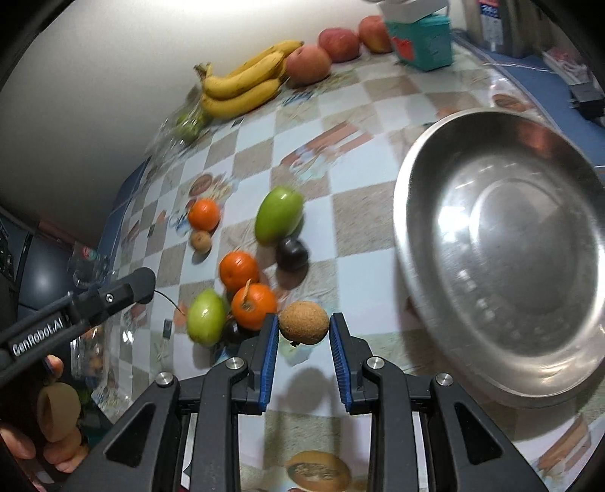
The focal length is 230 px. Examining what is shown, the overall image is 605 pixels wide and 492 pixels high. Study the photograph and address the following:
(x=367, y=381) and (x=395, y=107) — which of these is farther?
(x=395, y=107)

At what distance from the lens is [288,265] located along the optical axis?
0.182 m

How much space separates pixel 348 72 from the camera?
267 millimetres

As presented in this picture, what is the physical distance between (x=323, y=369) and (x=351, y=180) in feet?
0.532

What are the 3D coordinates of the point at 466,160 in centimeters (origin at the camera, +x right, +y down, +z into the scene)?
(14.4, -8.7, 15.0)

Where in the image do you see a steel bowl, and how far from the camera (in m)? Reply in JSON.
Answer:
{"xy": [408, 227], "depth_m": 0.133}

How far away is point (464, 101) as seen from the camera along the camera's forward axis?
166mm

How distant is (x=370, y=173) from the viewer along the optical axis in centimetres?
19.3

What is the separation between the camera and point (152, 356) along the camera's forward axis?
250 mm

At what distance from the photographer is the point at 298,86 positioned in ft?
1.004

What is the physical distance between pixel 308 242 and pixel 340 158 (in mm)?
94

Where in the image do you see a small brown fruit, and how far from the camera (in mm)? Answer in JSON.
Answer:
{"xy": [304, 323], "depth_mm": 113}

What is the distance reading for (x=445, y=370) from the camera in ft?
0.390

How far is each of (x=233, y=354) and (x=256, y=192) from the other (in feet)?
0.565

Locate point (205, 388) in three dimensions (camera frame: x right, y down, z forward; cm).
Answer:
(-3.1, 4.2, 6.3)

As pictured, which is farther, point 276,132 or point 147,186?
point 147,186

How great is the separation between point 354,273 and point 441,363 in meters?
0.093

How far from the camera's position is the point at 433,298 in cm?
11.8
